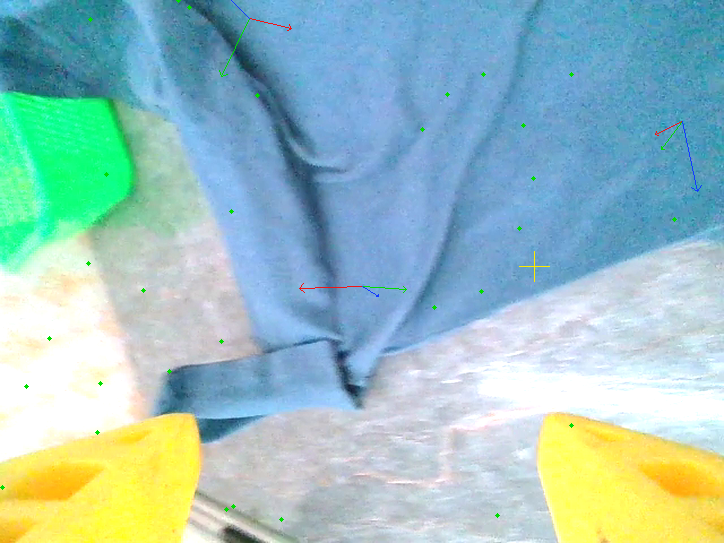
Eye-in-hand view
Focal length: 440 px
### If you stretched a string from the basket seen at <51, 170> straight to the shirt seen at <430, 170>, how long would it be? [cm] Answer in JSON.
{"answer_cm": 32.3}

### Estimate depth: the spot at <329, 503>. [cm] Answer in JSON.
{"answer_cm": 39.4}

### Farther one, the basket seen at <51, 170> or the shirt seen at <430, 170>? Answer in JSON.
{"answer": "basket"}

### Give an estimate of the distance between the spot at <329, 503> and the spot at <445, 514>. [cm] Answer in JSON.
{"answer_cm": 13.0}

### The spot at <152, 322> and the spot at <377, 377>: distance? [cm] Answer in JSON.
{"answer_cm": 34.0}

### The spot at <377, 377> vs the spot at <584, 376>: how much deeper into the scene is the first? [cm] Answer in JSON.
{"answer_cm": 9.1}

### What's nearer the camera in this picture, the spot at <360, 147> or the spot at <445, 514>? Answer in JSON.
{"answer": "spot at <360, 147>"}

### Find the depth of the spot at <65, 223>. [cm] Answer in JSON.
{"answer_cm": 41.4}

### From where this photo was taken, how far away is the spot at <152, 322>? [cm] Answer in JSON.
{"answer_cm": 52.5}

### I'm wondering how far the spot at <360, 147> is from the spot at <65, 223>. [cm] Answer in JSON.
{"answer_cm": 31.9}

